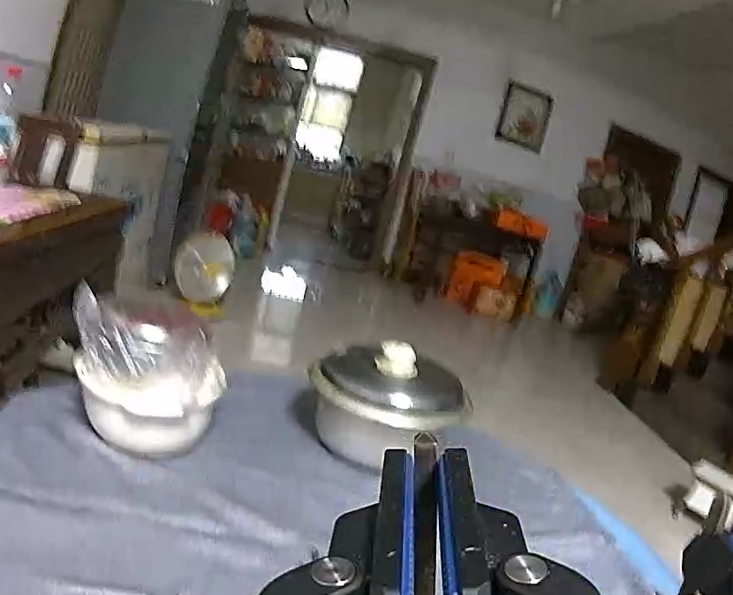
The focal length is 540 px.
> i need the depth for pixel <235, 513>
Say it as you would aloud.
fifty-two centimetres
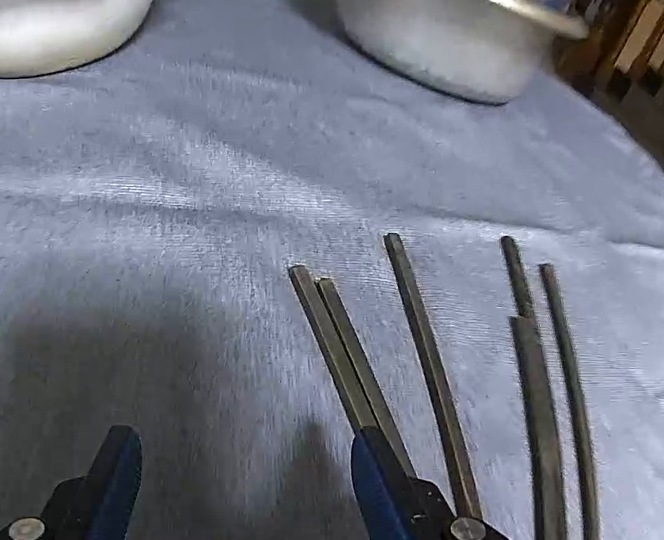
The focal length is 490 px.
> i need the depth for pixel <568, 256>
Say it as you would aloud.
twenty-six centimetres
